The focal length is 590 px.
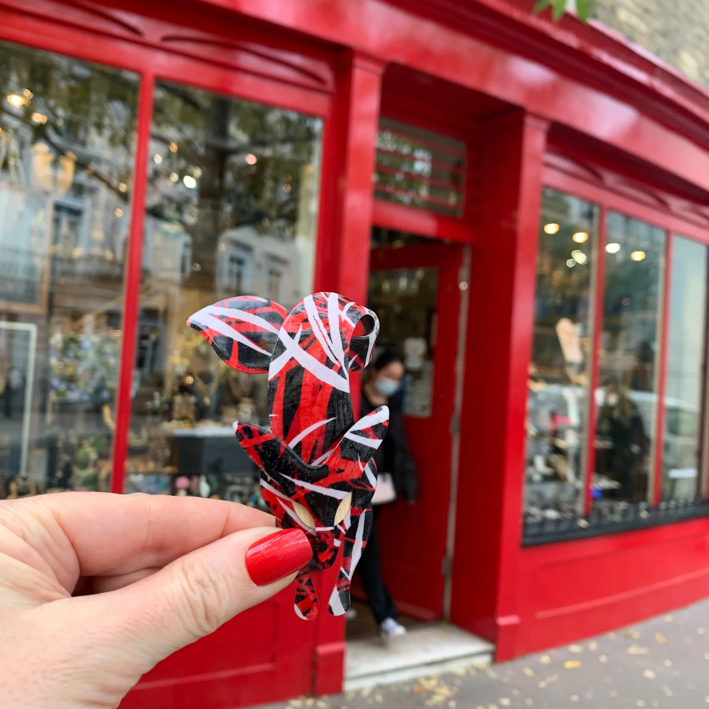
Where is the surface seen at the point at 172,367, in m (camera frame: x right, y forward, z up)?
(-1.08, 3.45, -0.07)

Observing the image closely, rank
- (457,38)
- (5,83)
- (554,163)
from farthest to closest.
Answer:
(554,163) → (457,38) → (5,83)

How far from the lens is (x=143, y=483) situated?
3297 mm

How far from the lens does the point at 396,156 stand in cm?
410

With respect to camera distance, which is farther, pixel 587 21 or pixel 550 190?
pixel 550 190

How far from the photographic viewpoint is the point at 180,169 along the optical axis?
3.48 metres

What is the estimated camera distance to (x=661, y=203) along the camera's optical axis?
5594mm

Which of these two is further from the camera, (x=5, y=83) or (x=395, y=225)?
(x=395, y=225)

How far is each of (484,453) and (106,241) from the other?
2.88 m

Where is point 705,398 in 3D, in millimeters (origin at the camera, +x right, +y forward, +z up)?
(3833, 6391, -483)

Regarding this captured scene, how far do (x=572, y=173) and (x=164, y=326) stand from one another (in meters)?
3.43

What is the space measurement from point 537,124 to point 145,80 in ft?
8.81

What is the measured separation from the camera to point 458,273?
4543mm

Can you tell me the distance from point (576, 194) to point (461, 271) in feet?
4.04

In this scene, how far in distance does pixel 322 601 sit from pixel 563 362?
2.82m

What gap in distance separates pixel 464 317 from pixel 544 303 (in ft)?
2.23

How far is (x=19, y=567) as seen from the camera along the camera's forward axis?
1139mm

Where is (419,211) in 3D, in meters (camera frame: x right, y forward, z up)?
(0.47, 4.18, 1.02)

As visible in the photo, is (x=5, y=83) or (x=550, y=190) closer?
(x=5, y=83)

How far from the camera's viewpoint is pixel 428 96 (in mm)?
4098

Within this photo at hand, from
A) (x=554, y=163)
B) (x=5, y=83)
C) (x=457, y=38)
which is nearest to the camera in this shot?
(x=5, y=83)

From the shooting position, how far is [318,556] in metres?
1.27

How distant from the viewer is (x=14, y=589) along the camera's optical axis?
1.11m
